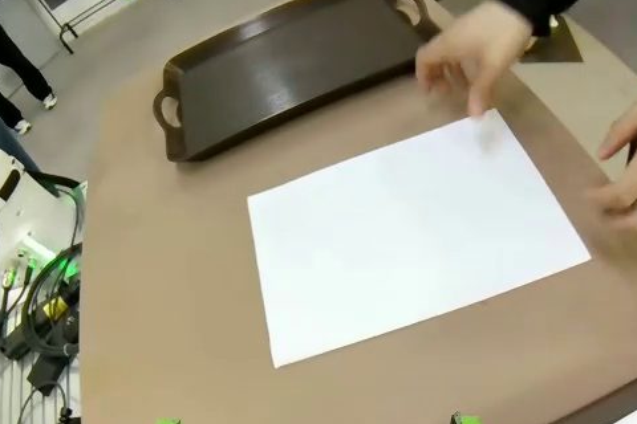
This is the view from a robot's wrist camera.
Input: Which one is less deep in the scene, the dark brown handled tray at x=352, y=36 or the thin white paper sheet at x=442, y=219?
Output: thin white paper sheet
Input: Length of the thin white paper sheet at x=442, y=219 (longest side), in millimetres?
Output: 300
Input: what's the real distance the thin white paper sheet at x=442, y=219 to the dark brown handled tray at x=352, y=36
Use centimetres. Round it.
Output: 36
